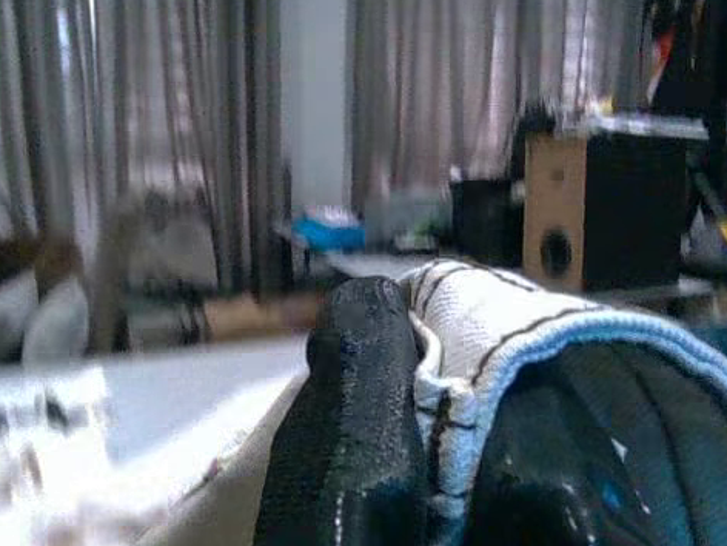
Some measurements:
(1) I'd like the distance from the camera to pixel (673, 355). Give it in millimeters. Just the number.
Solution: 78
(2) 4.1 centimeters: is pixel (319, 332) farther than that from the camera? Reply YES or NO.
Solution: YES.
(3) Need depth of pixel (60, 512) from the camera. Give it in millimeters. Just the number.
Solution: 472
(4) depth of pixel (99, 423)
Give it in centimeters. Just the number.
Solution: 75.6
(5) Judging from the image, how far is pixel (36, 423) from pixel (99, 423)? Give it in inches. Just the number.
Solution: 5.9
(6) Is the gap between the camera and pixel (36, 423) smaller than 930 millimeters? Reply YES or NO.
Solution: YES.
